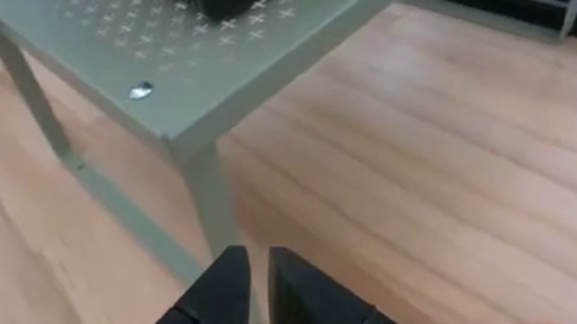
How far from the camera would you say the surface at 390,248 is? 288 mm
How far from the camera would you say the surface at 25,37 is? 212 mm
How far from the camera would you say the surface at 57,248 is? 320 mm
How far from the camera would you say the surface at 343,82 is? 394 mm
